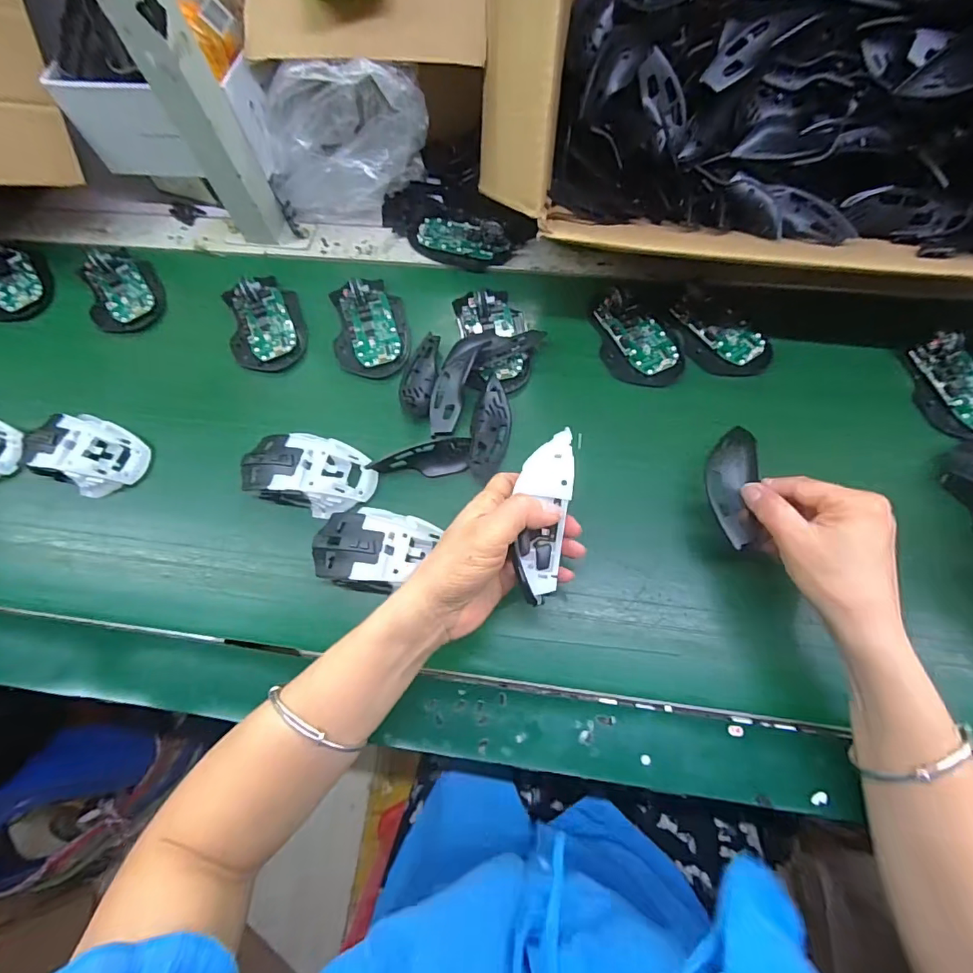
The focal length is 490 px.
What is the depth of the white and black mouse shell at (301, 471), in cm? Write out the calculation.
Opposite edges: (250, 450), (373, 496)
True size ≈ 11.2 cm
Size in pixels = √((373 - 250)² + (496 - 450)²) = 131 px
Distance = focal length · true size / size in pixels = 490 · 11.2 / 131 = 41.9 cm
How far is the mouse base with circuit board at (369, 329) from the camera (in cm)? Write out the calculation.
Opposite edges: (369, 280), (369, 379)
True size ≈ 9.8 cm
Size in pixels = 379 - 280 = 99 px
Distance = focal length · true size / size in pixels = 490 · 9.8 / 99 = 48.5 cm
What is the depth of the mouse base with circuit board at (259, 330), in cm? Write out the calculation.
Opposite edges: (266, 276), (266, 372)
True size ≈ 9.7 cm
Size in pixels = 372 - 276 = 96 px
Distance = focal length · true size / size in pixels = 490 · 9.7 / 96 = 49.5 cm
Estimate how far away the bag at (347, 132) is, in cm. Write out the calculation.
Opposite edges: (349, 59), (349, 224)
True size ≈ 16.6 cm
Size in pixels = 224 - 59 = 165 px
Distance = focal length · true size / size in pixels = 490 · 16.6 / 165 = 49.3 cm
